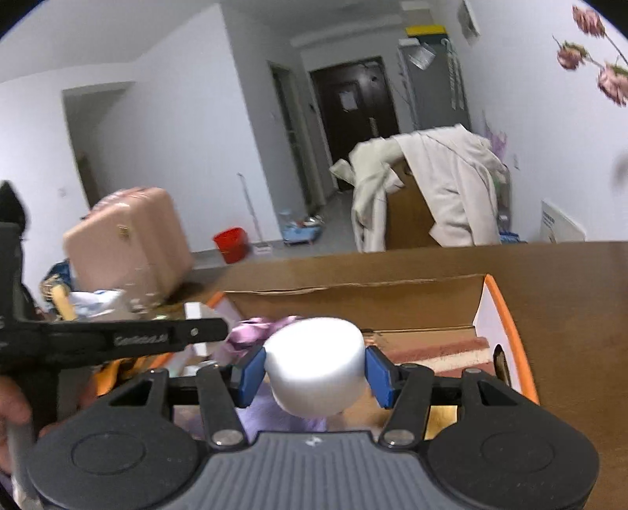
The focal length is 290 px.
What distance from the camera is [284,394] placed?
132mm

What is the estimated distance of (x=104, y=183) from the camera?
3089 mm

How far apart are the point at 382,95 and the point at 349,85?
0.513 meters

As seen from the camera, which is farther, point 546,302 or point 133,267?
point 133,267

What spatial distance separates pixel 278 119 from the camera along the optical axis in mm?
2881

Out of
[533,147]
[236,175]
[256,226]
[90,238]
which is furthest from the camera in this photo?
[256,226]

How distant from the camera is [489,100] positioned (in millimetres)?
1432

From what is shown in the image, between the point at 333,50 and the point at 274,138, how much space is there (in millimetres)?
2186

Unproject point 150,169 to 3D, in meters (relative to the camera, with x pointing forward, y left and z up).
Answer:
(2.814, 1.914, 1.329)

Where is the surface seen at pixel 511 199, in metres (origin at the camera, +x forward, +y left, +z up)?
(1.478, -1.232, 0.532)

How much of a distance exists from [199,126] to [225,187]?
0.704m

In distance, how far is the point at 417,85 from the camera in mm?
2120

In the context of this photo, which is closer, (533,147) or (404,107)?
(533,147)

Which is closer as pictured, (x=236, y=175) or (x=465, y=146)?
(x=465, y=146)

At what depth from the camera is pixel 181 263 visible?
59.3 centimetres

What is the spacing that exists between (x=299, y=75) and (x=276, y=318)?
440.3cm

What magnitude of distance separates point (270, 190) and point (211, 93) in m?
1.167

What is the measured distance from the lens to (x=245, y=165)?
2.554 metres

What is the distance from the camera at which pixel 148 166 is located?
9.192 feet

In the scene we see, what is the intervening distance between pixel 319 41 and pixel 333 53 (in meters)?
0.312

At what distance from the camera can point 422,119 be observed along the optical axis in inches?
90.04

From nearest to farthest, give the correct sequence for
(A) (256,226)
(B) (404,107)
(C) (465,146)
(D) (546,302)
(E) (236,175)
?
(D) (546,302)
(C) (465,146)
(E) (236,175)
(A) (256,226)
(B) (404,107)

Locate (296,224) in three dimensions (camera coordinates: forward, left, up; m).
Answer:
(2.965, 0.194, 0.604)
